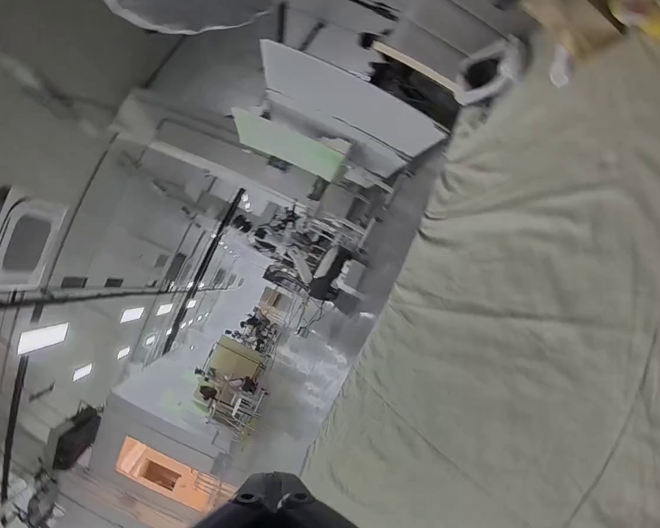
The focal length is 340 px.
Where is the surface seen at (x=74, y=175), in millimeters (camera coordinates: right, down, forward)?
(-4268, -1775, 4601)

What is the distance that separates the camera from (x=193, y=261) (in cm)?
723.5

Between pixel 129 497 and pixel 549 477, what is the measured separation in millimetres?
8187

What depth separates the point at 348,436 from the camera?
2.346 ft

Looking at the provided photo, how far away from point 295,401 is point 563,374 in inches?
146.87

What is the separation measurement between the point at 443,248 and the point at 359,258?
3.284m

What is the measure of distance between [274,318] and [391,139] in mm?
4683

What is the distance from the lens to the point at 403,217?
3.151 meters

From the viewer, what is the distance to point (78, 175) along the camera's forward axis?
15.546 feet

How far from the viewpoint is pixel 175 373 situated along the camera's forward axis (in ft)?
22.296

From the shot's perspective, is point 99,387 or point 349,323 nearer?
point 349,323

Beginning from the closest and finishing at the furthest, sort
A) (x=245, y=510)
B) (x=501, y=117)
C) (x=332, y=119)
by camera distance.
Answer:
(x=245, y=510) < (x=501, y=117) < (x=332, y=119)

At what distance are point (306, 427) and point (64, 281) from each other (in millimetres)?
5786

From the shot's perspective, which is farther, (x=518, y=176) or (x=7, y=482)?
(x=7, y=482)

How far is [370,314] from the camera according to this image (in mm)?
2783

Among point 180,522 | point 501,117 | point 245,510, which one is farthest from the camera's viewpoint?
point 180,522

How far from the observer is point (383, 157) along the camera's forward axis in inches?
153.57

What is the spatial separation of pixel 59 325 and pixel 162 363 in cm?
349.0

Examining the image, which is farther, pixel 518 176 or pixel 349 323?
pixel 349 323

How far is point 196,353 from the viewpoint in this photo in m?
7.091

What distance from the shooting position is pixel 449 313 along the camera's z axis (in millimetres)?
609

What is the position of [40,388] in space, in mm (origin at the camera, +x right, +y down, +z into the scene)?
(-5763, 2244, 4648)

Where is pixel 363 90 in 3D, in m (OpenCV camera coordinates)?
(0.326, -1.497, 2.691)
